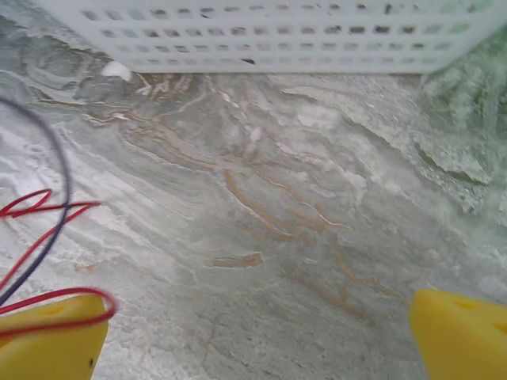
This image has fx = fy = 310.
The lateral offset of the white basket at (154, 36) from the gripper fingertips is 4.8 cm to the left.
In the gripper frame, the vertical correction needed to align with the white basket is 7.6 cm up.
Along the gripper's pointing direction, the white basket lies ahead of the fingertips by 9.2 cm.
